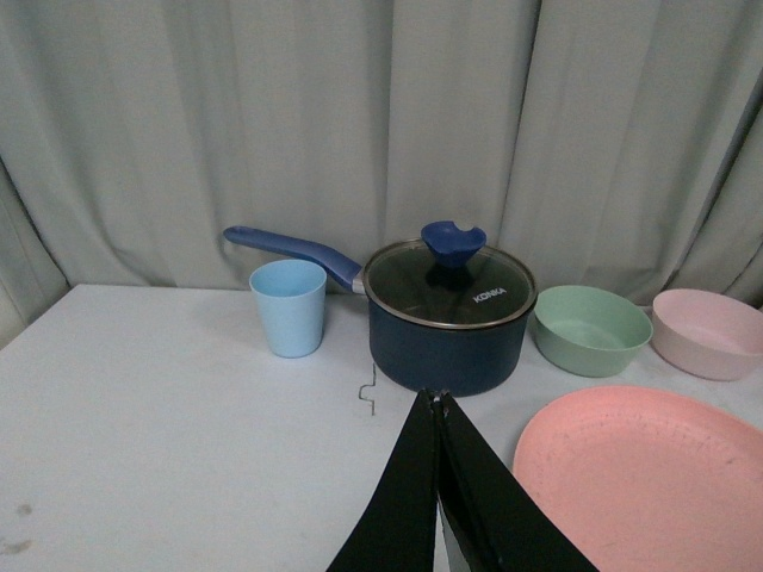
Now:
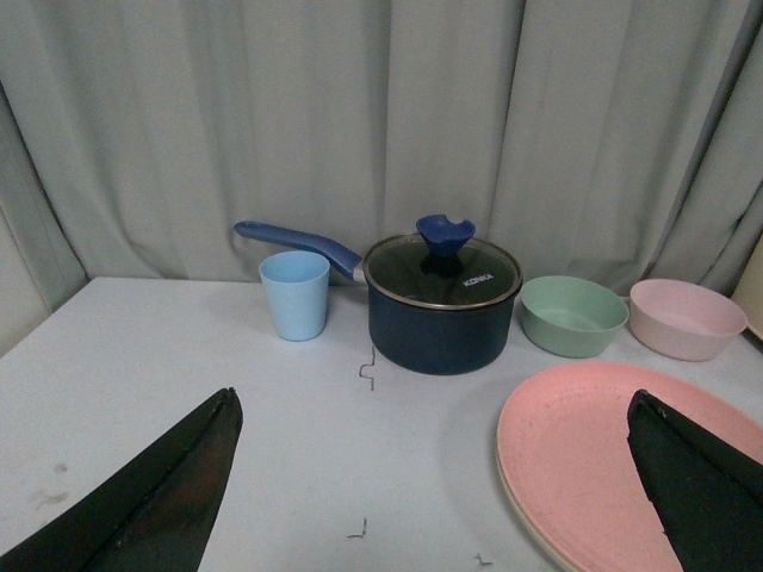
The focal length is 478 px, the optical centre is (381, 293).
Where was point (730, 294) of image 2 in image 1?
[758, 306]
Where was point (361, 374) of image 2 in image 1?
[361, 396]
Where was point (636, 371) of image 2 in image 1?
[663, 396]
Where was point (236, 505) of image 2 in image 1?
[220, 555]
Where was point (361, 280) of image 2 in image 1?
[361, 292]
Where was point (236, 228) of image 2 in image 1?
[226, 234]
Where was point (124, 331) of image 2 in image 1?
[105, 347]
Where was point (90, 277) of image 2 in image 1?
[71, 284]
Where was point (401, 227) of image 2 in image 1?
[404, 232]
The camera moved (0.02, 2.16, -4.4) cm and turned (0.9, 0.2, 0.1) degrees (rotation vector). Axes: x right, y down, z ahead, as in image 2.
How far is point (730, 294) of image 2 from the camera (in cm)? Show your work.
Same point in image 1: (758, 306)
Lens distortion: small
Corrected for the turn = (758, 306) rotated by (-0.9, -0.2, -0.1) degrees = (756, 313)
Shift in x = 756 - 730 = 26 px
Pixels from centre = 756 - 381 = 375 px
Depth = (focal length · move right - pixels from centre · move ahead) / shift = (478 · 0.02 - 375 · (-4.4)) / 26 = (9.56 - (-1650)) / 26 = 1659.56 / 26 = 63.8 cm
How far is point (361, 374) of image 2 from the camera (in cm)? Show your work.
Same point in image 1: (361, 396)
Lens distortion: small
Corrected for the turn = (361, 396) rotated by (-0.9, -0.2, -0.1) degrees = (359, 404)
Shift in y = 404 - 374 = 30 px
Pixels from centre = 404 - 293 = 111 px
Depth = (focal length · move down - pixels from centre · move ahead) / shift = (478 · 2.16 - 111 · (-4.4)) / 30 = (1032.48 - (-488.4)) / 30 = 1520.88 / 30 = 50.7 cm
